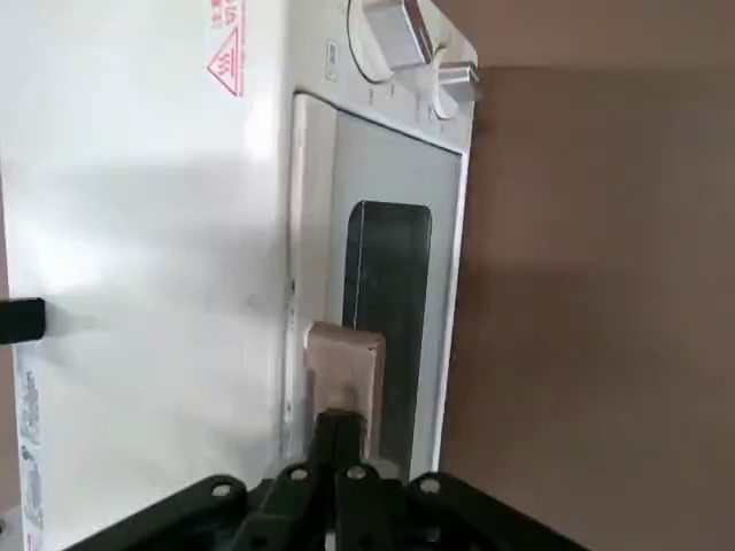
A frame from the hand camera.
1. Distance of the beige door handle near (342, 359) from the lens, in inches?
Its depth is about 5.8 inches.
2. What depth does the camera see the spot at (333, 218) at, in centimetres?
The camera is 16.7 centimetres from the spot at (333, 218).
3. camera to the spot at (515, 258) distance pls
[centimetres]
Estimated at 29.6 centimetres.
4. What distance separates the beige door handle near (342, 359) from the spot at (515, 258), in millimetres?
Somewhere around 186 millimetres.
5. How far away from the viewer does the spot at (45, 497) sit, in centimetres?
Its depth is about 23.9 centimetres.
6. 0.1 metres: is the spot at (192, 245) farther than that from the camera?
Yep
